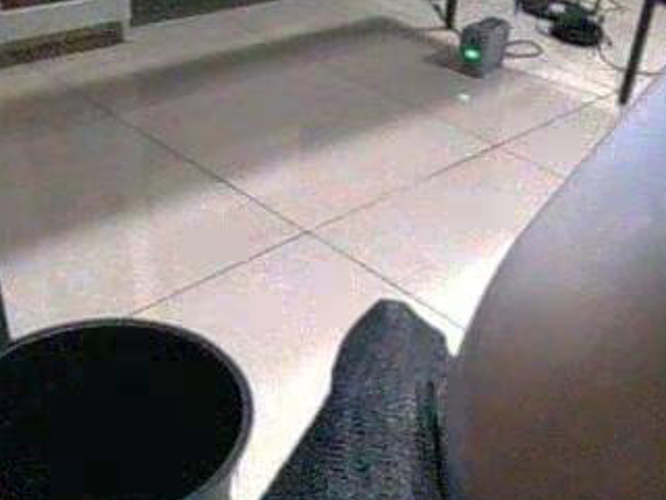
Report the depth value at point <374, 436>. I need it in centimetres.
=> 6.2 centimetres
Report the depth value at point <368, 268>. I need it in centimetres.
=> 127.2 centimetres
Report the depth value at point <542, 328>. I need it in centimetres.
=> 5.6 centimetres
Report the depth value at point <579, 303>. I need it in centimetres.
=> 5.5 centimetres
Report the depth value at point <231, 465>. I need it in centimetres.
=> 64.8 centimetres
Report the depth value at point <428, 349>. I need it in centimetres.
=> 7.8 centimetres
